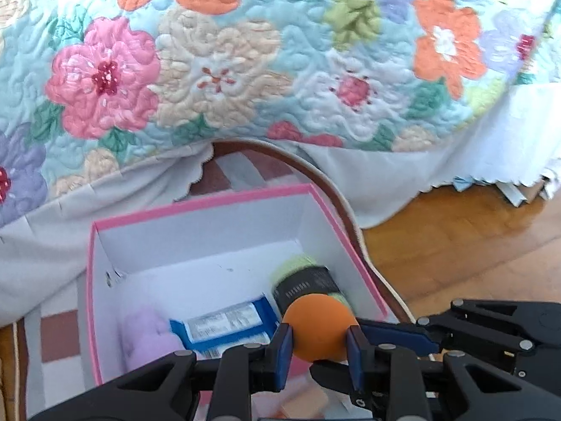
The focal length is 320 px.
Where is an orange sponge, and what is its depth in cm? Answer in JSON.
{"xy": [318, 330], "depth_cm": 15.3}
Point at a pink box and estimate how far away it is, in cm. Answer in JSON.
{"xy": [238, 196], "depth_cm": 37.0}
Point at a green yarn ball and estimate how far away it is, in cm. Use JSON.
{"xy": [299, 264], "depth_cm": 37.2}
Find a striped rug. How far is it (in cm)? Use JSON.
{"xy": [55, 336], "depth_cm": 29.9}
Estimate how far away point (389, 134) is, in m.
0.399
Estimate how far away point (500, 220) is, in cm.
69.1
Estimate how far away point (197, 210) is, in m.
0.357
